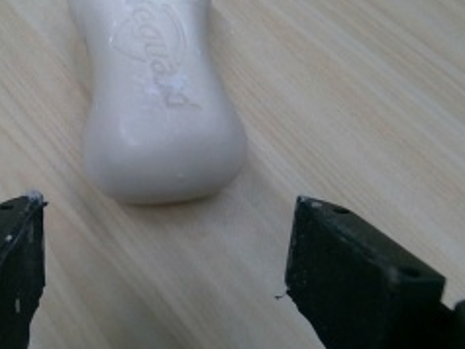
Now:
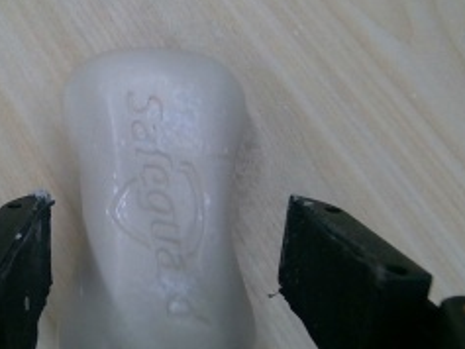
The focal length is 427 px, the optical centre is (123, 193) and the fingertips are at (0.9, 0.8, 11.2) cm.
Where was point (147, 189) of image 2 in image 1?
[138, 25]
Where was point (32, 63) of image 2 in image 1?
out of view
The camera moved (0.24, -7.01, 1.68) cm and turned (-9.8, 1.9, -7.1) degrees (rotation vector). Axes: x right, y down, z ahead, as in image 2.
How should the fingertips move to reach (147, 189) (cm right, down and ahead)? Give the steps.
Match in image 1: (138, 25)
Lens distortion: small
With the camera's turn undone = (138, 25) rotated by (9.8, -1.9, 7.1) degrees = (152, -63)
Disparity in y = -63 − 189 = -252 px
Pixels from centre = -63 − 193 = -256 px
Depth = (focal length × move down − pixels from centre × move ahead) ÷ disparity = (427 × (-7.01) − (-256) × 1.68) ÷ (-252) = (-2993.27 − (-430.08)) ÷ (-252) = -2563.19 ÷ (-252) = 10.2 cm
Right of the camera = (x − centre x) × depth ÷ focal length = (147 − 123) × 10.2 ÷ 427 = 0.6 cm
Down from the camera = (y − centre y) × depth ÷ focal length = (189 − 193) × 10.2 ÷ 427 = -0.1 cm
From the fingertips = (right, down, depth) − fingertips = (0.6, -0.1, 10.2) − (0.9, 0.8, 11.2) = (-0.3, -0.9, -1.0) cm
Between the fingers? maybe
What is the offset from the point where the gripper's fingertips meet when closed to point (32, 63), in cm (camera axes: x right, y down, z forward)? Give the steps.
Match in image 1: out of view, so can't triangulate
Depth ≈ 13.5 cm
Right of the camera = (x − centre x) × depth ÷ focal length = (32 − 123) × 13.5 ÷ 427 = -2.9 cm
Down from the camera = (y − centre y) × depth ÷ focal length = (63 − 193) × 13.5 ÷ 427 = -4.1 cm
From the fingertips = (right, down, depth) − fingertips = (-2.9, -4.1, 13.5) − (0.9, 0.8, 11.2) = (-3.8, -4.9, 2.3) cm
Between the fingers? no
